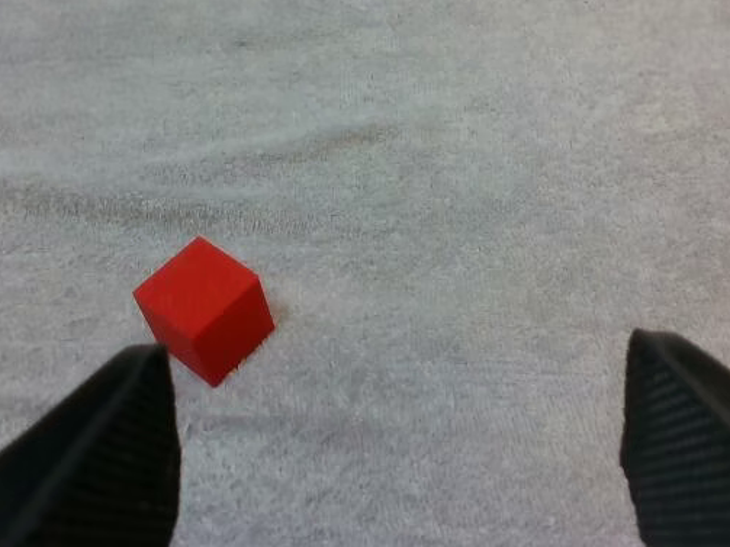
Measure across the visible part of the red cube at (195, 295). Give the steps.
True size ≈ 5.3 cm
Opposite edges: (164, 264), (251, 351)
Size in the image = sqrt((251 - 164)^2 + (351 - 264)^2) = 123 px
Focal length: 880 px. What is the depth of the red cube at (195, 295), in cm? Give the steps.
Depth = focal length * true size / size in the image = 880 * 5.3 / 123 = 37.9 cm
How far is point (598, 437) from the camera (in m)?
0.340
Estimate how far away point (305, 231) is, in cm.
42.6
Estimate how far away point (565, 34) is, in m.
0.503
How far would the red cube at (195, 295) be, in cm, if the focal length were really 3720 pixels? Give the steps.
Depth = focal length * true size / size in the image = 3720 * 5.3 / 123 = 160.3 cm
